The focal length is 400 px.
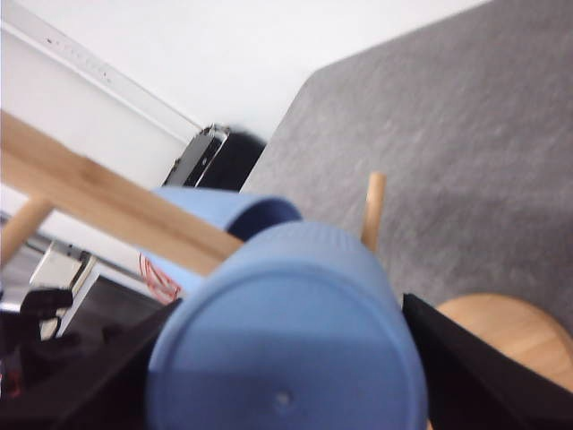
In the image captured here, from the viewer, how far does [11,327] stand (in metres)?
0.371

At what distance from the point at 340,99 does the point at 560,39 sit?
0.402 metres

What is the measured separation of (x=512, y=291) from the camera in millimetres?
321

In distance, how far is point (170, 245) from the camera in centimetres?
18.7

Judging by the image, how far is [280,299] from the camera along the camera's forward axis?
8.2 centimetres

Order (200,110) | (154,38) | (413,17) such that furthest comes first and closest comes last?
(200,110) → (154,38) → (413,17)

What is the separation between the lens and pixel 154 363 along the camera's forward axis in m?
0.085

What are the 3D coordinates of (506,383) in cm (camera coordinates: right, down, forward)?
(4.0, 3.2, 7.7)

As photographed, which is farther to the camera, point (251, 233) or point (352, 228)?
point (352, 228)

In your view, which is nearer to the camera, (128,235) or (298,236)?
(298,236)

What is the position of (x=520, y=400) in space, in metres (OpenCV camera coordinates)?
(0.040, 0.033, 0.072)

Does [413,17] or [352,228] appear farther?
[413,17]

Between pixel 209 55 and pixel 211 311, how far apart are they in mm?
1299

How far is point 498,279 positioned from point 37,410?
1.121ft

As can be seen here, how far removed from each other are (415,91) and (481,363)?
0.552m

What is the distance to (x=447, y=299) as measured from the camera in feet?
1.193

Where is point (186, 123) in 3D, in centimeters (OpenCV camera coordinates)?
(-55.5, -46.8, 209.3)

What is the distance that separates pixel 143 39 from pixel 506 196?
1423 mm

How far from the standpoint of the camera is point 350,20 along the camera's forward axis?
2.501 feet

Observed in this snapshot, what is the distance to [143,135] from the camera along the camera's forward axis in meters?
2.132

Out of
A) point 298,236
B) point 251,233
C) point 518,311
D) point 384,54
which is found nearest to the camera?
point 298,236

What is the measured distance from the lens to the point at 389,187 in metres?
0.514

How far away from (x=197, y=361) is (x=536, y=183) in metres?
0.358
